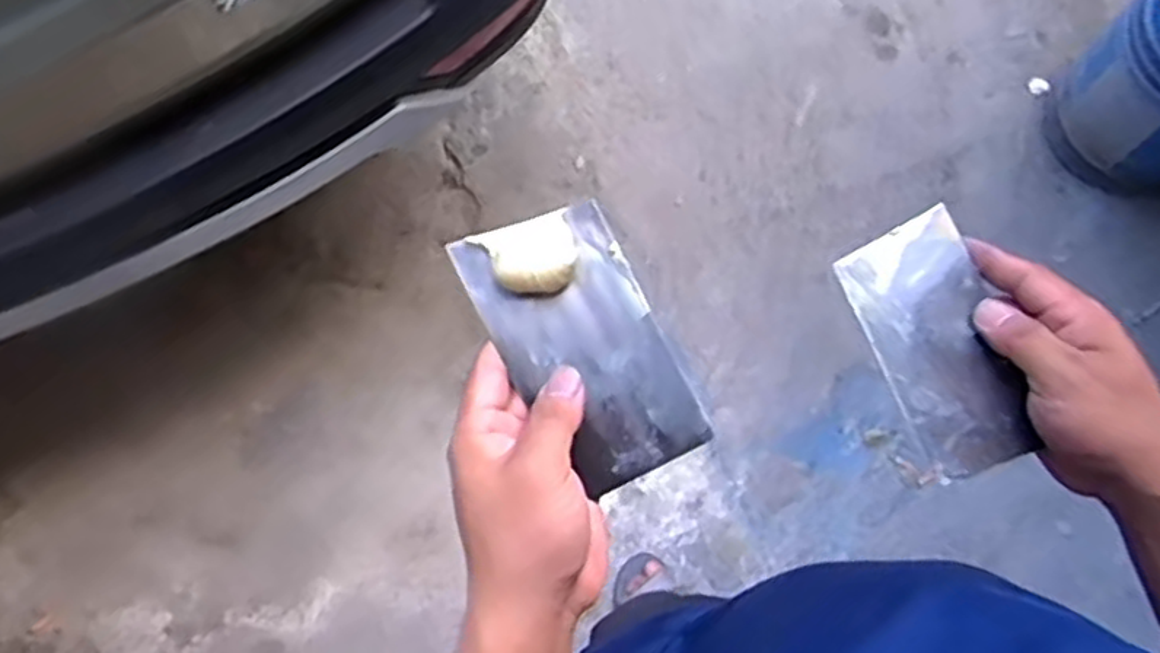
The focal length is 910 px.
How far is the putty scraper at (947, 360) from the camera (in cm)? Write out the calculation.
Edge pixels: (890, 229), (1003, 463)
True size ≈ 13.5 cm
Size in the image = √((1003 - 890)² + (463 - 229)²) = 260 px
Distance = focal length · true size / size in the image = 910 · 13.5 / 260 = 47.2 cm
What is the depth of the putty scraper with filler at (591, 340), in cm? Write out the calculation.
Edge pixels: (519, 222), (647, 473)
True size ≈ 13.3 cm
Size in the image = √((647 - 519)² + (473 - 222)²) = 282 px
Distance = focal length · true size / size in the image = 910 · 13.3 / 282 = 42.9 cm
